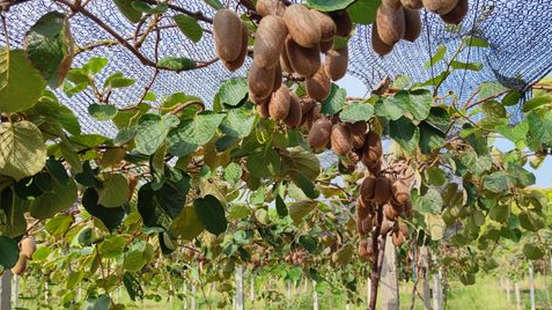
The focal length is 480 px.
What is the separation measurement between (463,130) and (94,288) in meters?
1.14

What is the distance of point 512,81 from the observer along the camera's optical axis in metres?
1.65

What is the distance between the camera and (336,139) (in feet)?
2.50

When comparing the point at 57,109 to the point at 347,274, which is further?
the point at 347,274

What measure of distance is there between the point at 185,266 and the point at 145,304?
6953 mm

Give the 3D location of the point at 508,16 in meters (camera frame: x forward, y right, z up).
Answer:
(1.54, 0.73, 0.43)

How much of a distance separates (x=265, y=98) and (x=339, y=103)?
192 millimetres

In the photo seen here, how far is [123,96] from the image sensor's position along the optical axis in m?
2.22

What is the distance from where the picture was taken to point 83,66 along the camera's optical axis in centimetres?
91

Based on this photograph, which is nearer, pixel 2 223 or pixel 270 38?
pixel 270 38

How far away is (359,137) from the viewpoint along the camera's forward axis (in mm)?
808

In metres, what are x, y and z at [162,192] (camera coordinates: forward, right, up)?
(0.85, -0.20, -0.07)

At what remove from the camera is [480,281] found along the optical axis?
15.7 metres

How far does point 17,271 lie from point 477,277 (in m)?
14.9

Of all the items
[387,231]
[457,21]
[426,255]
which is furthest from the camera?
[426,255]

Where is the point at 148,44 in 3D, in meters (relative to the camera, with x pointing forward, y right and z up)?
(1.89, -0.49, 0.42)

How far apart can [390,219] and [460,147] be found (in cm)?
33

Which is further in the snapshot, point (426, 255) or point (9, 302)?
point (426, 255)

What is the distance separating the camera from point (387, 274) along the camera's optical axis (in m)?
1.77

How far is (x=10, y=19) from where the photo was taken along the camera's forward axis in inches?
61.8

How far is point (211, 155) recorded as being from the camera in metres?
0.88

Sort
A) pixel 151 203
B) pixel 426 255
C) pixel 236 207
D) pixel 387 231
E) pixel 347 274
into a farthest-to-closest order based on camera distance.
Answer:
pixel 347 274 > pixel 426 255 > pixel 236 207 > pixel 387 231 > pixel 151 203

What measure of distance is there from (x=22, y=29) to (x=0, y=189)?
1146 millimetres
